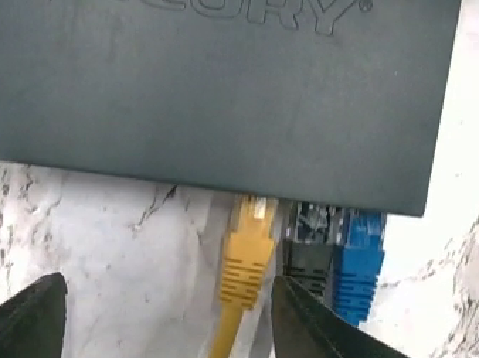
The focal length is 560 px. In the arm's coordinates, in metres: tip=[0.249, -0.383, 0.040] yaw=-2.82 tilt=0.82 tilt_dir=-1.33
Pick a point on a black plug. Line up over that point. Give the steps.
Black plug: at (306, 258)
Going straight down, the gripper lands at: (164, 274)
Error right in the picture ≈ 0.041 m
Error up in the picture ≈ 0.007 m
Picture right, in the arm's axes = (cos(yaw), sin(yaw)) = (cos(-2.82), sin(-2.82)) = (-0.949, -0.316)
Picture up, in the arm's axes = (-sin(yaw), cos(yaw)) = (0.316, -0.949)
Move = error right × picture right + error up × picture up = 0.041 × (-0.949, -0.316) + 0.007 × (0.316, -0.949) = (-0.037, -0.020) m
Goal = tip + move = (0.249, -0.383) + (-0.037, -0.020) = (0.212, -0.403) m
Length of the move = √((-0.037)² + (-0.020)²) = 0.042 m
Lined up before moving (within 0.02 m)? 0.042 ≥ 0.02, so no
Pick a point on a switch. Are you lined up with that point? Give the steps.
Switch: at (146, 29)
Going straight down, the gripper lands at: (164, 274)
Error right in the picture ≈ -0.006 m
Error up in the picture ≈ 0.067 m
Picture right, in the arm's axes = (cos(yaw), sin(yaw)) = (cos(-2.82), sin(-2.82)) = (-0.949, -0.316)
Picture up, in the arm's axes = (-sin(yaw), cos(yaw)) = (0.316, -0.949)
Move = error right × picture right + error up × picture up = -0.006 × (-0.949, -0.316) + 0.067 × (0.316, -0.949) = (0.027, -0.062) m
Goal = tip + move = (0.249, -0.383) + (0.027, -0.062) = (0.276, -0.445) m
Length of the move = √(0.027² + (-0.062)²) = 0.068 m
Lined up (within 0.02 m)? 0.068 ≥ 0.02, so no
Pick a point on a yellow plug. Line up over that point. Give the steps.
Yellow plug: at (245, 258)
Going straight down, the gripper lands at: (164, 274)
Error right in the picture ≈ 0.022 m
Error up in the picture ≈ 0.007 m
Picture right, in the arm's axes = (cos(yaw), sin(yaw)) = (cos(-2.82), sin(-2.82)) = (-0.949, -0.316)
Picture up, in the arm's axes = (-sin(yaw), cos(yaw)) = (0.316, -0.949)
Move = error right × picture right + error up × picture up = 0.022 × (-0.949, -0.316) + 0.007 × (0.316, -0.949) = (-0.019, -0.014) m
Goal = tip + move = (0.249, -0.383) + (-0.019, -0.014) = (0.230, -0.397) m
Length of the move = √((-0.019)² + (-0.014)²) = 0.024 m
Lined up before moving (within 0.02 m)? 0.024 ≥ 0.02, so no
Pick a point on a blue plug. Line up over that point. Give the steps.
Blue plug: at (356, 262)
Going straight down, the gripper lands at: (164, 274)
Error right in the picture ≈ 0.056 m
Error up in the picture ≈ 0.006 m
Picture right, in the arm's axes = (cos(yaw), sin(yaw)) = (cos(-2.82), sin(-2.82)) = (-0.949, -0.316)
Picture up, in the arm's axes = (-sin(yaw), cos(yaw)) = (0.316, -0.949)
Move = error right × picture right + error up × picture up = 0.056 × (-0.949, -0.316) + 0.006 × (0.316, -0.949) = (-0.051, -0.023) m
Goal = tip + move = (0.249, -0.383) + (-0.051, -0.023) = (0.198, -0.406) m
Length of the move = √((-0.051)² + (-0.023)²) = 0.056 m
Lined up before moving (within 0.02 m)? 0.056 ≥ 0.02, so no
